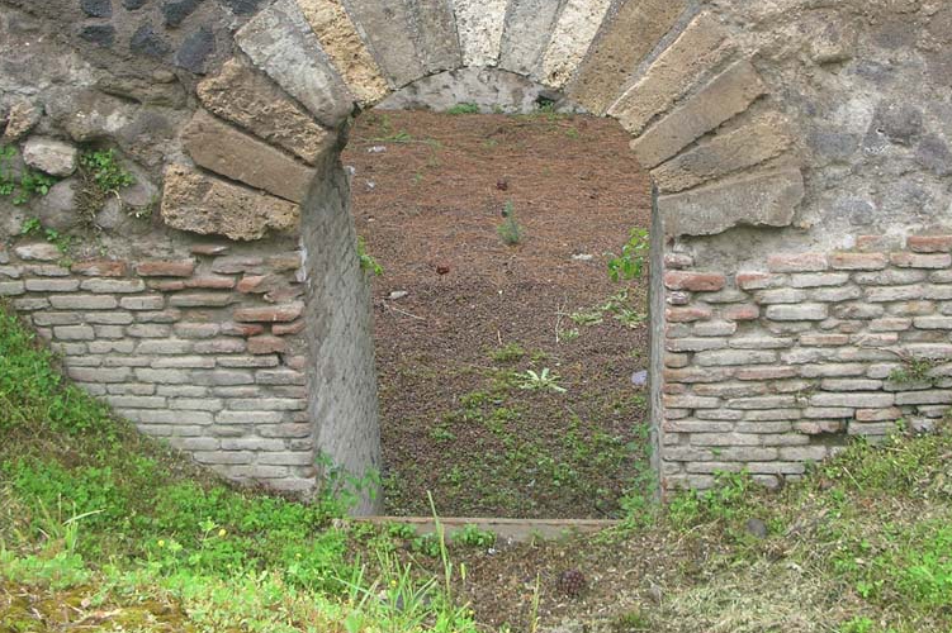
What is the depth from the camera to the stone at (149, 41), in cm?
471.7
